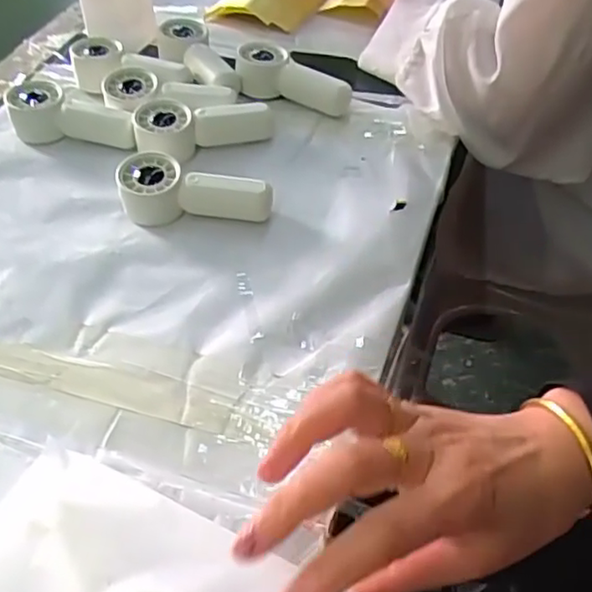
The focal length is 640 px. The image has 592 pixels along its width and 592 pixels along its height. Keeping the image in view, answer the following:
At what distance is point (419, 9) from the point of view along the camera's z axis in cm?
57.8

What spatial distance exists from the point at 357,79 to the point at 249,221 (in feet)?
0.712

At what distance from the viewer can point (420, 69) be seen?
1.861 ft

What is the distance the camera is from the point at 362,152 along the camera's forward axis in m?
0.530

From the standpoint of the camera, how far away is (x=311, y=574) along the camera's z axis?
0.238 m

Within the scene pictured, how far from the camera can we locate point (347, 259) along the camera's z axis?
437 mm

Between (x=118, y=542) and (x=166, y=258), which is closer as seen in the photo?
(x=118, y=542)

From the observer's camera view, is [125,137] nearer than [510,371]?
Yes

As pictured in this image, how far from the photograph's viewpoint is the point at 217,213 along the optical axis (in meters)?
0.471

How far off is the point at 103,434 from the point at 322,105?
34.8 centimetres

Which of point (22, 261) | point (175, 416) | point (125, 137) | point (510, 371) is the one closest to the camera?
point (175, 416)

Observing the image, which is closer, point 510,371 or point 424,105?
point 424,105

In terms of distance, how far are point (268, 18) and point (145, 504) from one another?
20.66 inches

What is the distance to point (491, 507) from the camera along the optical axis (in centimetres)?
26.7

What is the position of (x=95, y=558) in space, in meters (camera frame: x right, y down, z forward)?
(-0.088, 0.116, 0.278)

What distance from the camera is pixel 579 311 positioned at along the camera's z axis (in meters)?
0.805

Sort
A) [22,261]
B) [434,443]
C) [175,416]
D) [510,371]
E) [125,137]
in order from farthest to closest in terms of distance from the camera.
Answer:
[510,371], [125,137], [22,261], [175,416], [434,443]

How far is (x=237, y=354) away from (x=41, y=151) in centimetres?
27.0

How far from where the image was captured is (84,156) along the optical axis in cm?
52.9

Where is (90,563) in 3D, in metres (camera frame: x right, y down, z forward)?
(-0.090, 0.117, 0.277)

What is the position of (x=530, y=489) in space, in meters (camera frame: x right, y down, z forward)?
(0.105, 0.087, 0.283)

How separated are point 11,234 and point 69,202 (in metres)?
0.050

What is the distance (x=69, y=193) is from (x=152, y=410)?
0.706ft
